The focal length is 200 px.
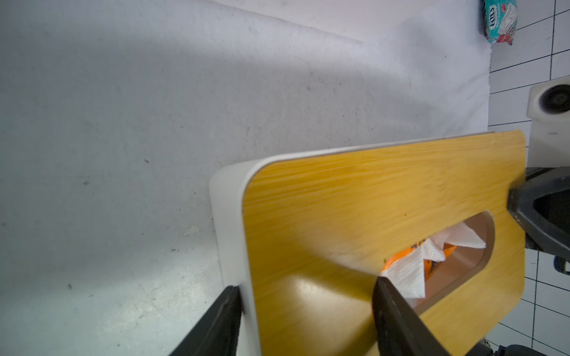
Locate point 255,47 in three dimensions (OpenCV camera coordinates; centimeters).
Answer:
(-2.9, -9.1, 14.9)

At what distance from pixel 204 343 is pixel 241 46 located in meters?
0.159

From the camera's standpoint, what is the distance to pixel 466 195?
0.395 ft

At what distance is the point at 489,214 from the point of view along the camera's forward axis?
13.6 centimetres

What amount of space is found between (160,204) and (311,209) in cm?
10.1

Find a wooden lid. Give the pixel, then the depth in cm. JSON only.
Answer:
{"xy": [339, 200], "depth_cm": 7.6}

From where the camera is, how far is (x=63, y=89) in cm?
9.6

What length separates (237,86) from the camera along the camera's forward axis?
0.143 m

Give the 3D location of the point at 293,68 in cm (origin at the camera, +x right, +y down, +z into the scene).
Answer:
(-0.1, -8.7, 16.9)

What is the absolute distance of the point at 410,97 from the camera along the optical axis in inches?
11.00

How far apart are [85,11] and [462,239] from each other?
0.257 m

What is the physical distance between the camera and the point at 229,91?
14.0 cm

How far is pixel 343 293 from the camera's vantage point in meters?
0.078

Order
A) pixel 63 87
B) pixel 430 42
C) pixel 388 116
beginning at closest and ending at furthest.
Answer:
1. pixel 63 87
2. pixel 388 116
3. pixel 430 42

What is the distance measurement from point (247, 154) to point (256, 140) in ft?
0.041

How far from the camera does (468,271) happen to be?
0.134 metres

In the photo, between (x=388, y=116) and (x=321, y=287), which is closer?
(x=321, y=287)

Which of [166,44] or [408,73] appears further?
[408,73]
